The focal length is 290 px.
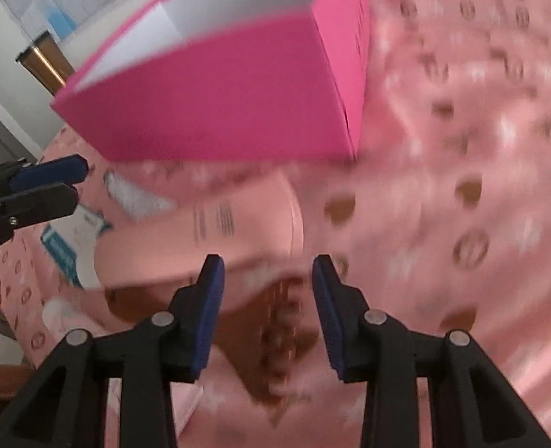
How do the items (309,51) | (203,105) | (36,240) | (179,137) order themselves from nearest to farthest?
1. (309,51)
2. (203,105)
3. (179,137)
4. (36,240)

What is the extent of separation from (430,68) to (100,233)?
0.301 m

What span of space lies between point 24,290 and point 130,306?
208 millimetres

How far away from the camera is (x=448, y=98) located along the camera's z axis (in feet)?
0.572

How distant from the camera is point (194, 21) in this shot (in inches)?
13.32

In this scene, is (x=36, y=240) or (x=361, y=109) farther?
(x=36, y=240)

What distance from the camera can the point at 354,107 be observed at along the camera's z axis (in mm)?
168

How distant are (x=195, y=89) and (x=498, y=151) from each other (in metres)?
0.192

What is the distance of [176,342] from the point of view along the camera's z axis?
7.2cm

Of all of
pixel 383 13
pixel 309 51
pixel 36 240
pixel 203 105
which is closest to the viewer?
pixel 309 51

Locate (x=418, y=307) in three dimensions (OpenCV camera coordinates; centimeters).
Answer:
(6.7, 4.1, 12.3)

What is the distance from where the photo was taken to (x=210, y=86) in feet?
0.495

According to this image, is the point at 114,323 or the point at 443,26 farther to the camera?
the point at 443,26

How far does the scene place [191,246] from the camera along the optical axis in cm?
16.9

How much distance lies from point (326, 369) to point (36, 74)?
624 millimetres

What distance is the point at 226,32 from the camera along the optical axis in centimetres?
11.4

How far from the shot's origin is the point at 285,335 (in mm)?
140

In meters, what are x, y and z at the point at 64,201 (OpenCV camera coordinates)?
(-0.107, -0.008, 0.120)

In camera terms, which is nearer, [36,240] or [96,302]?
[96,302]

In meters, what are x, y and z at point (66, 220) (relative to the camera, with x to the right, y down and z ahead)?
(-0.213, 0.002, 0.244)

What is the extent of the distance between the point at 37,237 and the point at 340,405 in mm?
385

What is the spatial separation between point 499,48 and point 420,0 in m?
0.112

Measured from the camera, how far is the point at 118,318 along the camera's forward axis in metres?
0.182
